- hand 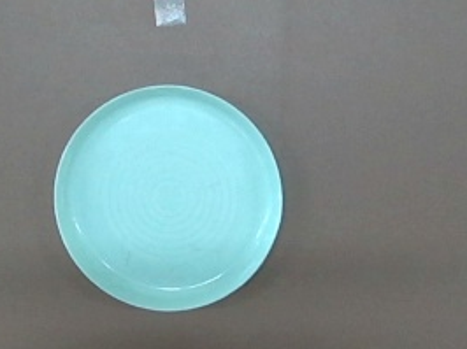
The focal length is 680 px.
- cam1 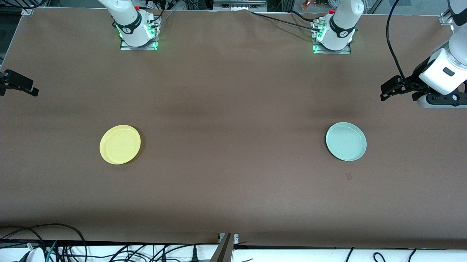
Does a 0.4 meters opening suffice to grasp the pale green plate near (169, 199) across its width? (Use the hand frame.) Yes
